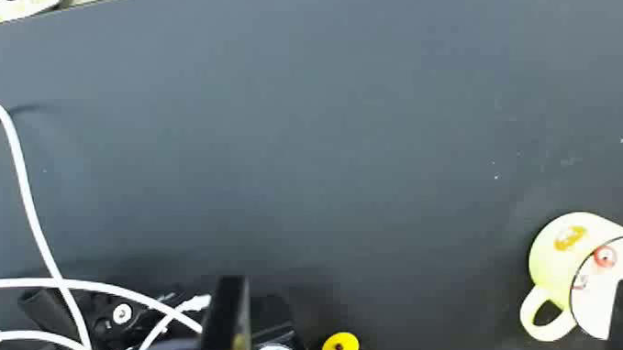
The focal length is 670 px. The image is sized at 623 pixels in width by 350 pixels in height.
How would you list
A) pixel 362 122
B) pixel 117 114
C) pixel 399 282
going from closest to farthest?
pixel 117 114 < pixel 362 122 < pixel 399 282

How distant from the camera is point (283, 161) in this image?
564 millimetres

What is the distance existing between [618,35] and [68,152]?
0.469 metres

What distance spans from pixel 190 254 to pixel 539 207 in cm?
31.7

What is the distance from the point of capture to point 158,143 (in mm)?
544

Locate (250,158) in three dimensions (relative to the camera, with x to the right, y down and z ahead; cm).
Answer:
(-5.1, -1.4, 55.9)

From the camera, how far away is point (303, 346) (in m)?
0.551

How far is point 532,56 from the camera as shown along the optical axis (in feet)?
1.902

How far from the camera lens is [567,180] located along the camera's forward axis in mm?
614

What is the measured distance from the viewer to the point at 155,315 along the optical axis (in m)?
0.543

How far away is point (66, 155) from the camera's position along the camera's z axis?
1.751ft

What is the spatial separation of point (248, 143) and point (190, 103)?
0.183ft

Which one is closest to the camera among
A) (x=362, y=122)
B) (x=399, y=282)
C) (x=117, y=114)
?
(x=117, y=114)

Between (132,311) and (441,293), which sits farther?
(441,293)

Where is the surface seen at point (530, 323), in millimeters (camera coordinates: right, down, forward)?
(201, 137, 609)

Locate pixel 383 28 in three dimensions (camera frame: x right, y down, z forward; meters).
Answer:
(0.058, -0.117, 0.553)

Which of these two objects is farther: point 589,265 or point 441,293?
point 441,293

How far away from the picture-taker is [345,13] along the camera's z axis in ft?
1.789

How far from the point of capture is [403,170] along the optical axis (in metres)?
0.584

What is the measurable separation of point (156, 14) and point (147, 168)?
120mm

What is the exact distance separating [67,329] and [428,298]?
0.318 meters

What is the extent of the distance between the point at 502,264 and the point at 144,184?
33.1 cm

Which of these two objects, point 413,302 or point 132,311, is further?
point 413,302
